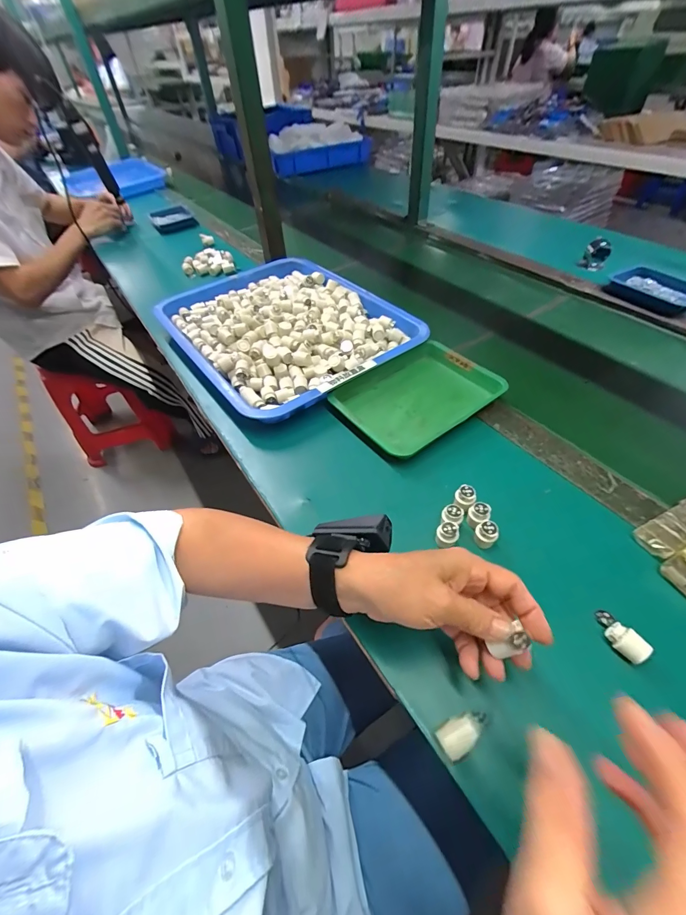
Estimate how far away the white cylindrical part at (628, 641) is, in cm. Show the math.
Edges: (609, 626), (647, 660)
True size ≈ 4.3 cm
Apparent size = √((647 − 609)² + (660 − 626)²) = 51 px
Focal length ≈ 360 px
Distance from the camera = focal length × true size / apparent size = 360 × 4.3 / 51 = 30.4 cm
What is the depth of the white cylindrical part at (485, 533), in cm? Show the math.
Edges: (486, 520), (486, 549)
True size ≈ 3.0 cm
Apparent size = 549 − 520 = 29 px
Distance from the camera = focal length × true size / apparent size = 360 × 3.0 / 29 = 37.2 cm
